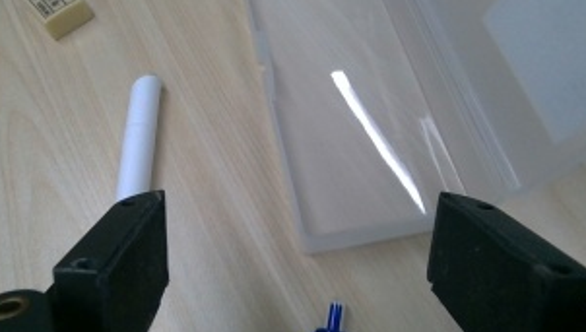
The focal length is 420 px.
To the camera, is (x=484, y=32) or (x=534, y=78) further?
(x=484, y=32)

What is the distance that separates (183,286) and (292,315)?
41mm

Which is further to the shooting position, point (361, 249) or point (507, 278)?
point (361, 249)

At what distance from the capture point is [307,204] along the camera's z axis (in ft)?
0.547

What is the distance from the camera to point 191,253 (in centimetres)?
15.7

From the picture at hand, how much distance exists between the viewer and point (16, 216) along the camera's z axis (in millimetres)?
163

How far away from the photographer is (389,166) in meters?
0.175

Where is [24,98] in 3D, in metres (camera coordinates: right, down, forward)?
(-0.128, -0.032, 0.191)

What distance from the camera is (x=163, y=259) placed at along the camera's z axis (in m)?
0.092

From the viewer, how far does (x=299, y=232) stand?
16.1 centimetres

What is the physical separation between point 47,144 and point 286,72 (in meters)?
0.112

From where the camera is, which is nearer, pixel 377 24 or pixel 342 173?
pixel 342 173

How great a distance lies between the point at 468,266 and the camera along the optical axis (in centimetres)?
8.7

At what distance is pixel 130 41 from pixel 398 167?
14.2 centimetres

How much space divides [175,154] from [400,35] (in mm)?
119

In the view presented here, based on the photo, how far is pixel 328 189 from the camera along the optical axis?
0.557 feet

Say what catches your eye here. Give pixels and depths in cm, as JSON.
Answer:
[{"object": "white pen", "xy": [136, 148], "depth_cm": 16.7}, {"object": "box", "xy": [352, 99], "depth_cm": 19.0}]

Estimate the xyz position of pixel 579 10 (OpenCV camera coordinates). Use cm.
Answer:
(7.8, -4.3, 12.5)
